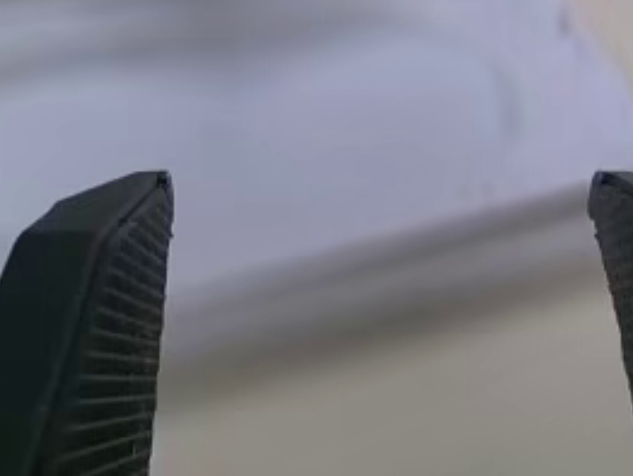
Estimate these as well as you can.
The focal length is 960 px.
> Length of the straight line joining point (80, 49) and point (489, 42) (mm)?
approx 99 mm
> What's the depth to point (80, 49) (mm)?
Somewhere near 201 mm.
> Camera-wise, point (51, 269) or point (489, 42), which is closer?
Looks like point (51, 269).
